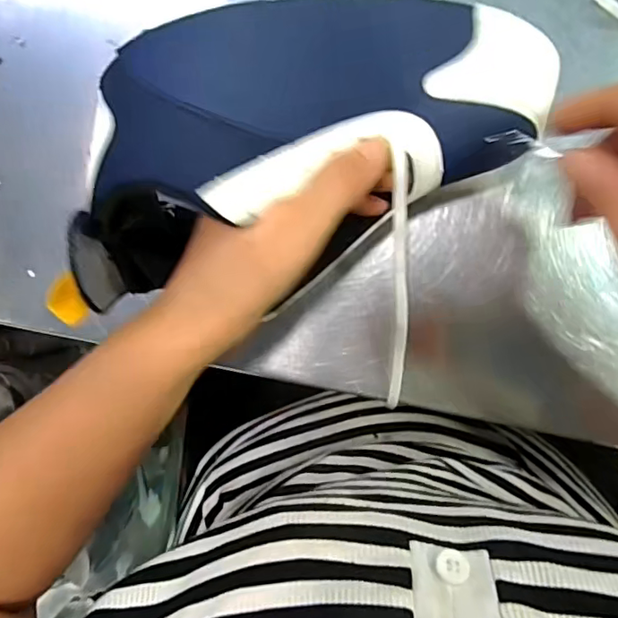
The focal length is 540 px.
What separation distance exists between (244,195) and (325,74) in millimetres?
68

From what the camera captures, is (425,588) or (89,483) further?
(89,483)

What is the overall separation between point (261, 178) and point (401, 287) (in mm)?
112

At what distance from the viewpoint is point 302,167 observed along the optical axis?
0.228 m

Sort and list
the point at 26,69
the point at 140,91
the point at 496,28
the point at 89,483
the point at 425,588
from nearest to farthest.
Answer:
1. the point at 425,588
2. the point at 140,91
3. the point at 496,28
4. the point at 89,483
5. the point at 26,69

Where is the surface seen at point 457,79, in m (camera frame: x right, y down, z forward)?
(0.068, -0.106, 0.247)

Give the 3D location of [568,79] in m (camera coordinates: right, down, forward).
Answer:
(0.153, -0.136, 0.316)

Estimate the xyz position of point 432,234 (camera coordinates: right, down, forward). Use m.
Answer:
(0.087, -0.053, 0.382)

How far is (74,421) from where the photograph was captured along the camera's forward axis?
253mm

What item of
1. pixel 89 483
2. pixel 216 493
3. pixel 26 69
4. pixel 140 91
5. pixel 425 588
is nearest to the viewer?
pixel 425 588

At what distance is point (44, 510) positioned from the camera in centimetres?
25.8

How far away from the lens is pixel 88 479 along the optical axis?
267 mm

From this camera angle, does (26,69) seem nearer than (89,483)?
No

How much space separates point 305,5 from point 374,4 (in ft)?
0.100

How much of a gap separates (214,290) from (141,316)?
4.4 cm

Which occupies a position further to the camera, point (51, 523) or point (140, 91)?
point (51, 523)

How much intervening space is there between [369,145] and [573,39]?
168 millimetres

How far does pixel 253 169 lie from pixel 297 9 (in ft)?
0.244

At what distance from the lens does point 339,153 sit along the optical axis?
0.237 m

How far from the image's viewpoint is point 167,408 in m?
0.276

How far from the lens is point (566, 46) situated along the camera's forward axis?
1.032 feet

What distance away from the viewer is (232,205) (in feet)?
0.719

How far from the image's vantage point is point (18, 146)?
36.2 centimetres
